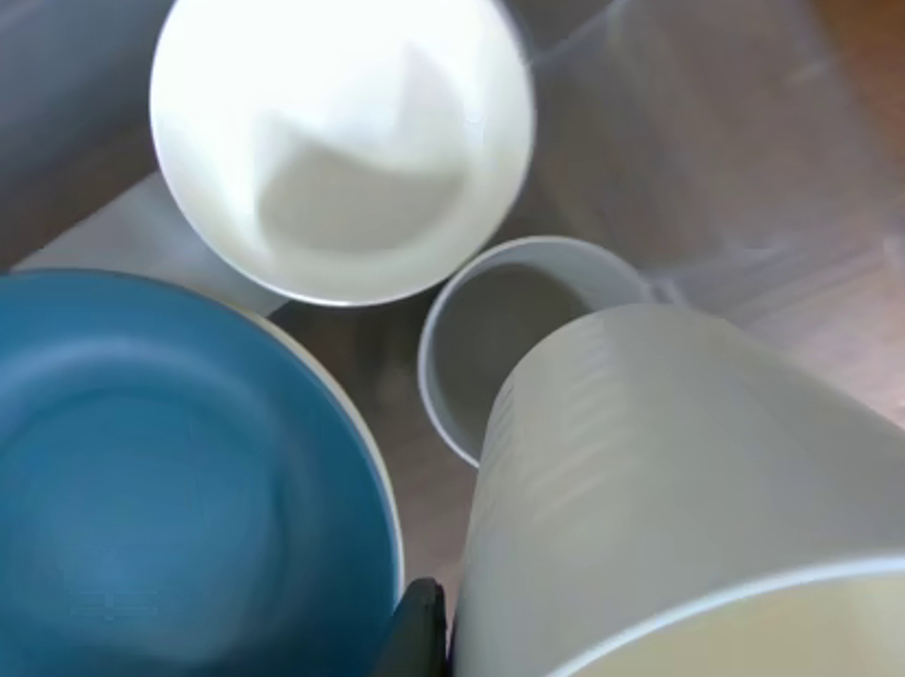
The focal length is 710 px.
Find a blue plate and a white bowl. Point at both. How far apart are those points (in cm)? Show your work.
Blue plate: pixel (81, 538), depth: about 27.5 cm
White bowl: pixel (344, 114), depth: about 26.5 cm
Offset in the image plane: about 19.2 cm
Depth offset = 27.5 - 26.5 = 1.0 cm
Distance = sqrt(offset in the image plane^2 + depth offset^2) = sqrt(19.2^2 + 1.0^2) = 19.2 cm
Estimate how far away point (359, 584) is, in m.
0.260
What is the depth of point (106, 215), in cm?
28.4
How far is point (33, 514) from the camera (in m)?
0.272
